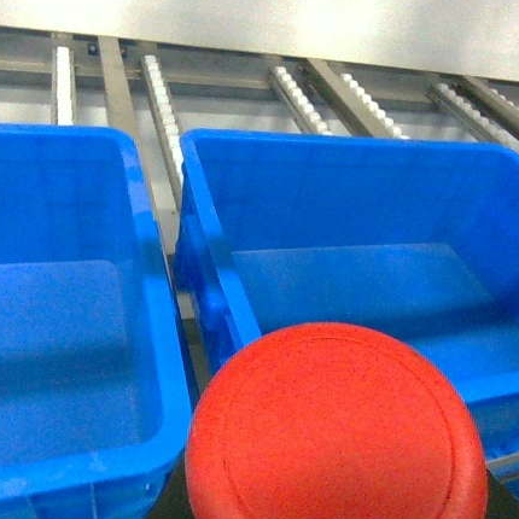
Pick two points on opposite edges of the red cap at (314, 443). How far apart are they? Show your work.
True span ≈ 3.8 cm
Opposite edges: (188, 443), (479, 443)
Apparent span = 479 − 188 = 291 px
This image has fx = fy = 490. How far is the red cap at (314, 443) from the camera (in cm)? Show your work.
Depth = focal length × true span ÷ apparent span = 490 × 3.8 ÷ 291 = 6.4 cm
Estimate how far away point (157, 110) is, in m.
0.868
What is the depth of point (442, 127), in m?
1.383
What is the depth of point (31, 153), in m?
0.432
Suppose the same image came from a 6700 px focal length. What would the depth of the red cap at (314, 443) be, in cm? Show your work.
Depth = focal length × true span ÷ apparent span = 6700 × 3.8 ÷ 291 = 87.5 cm
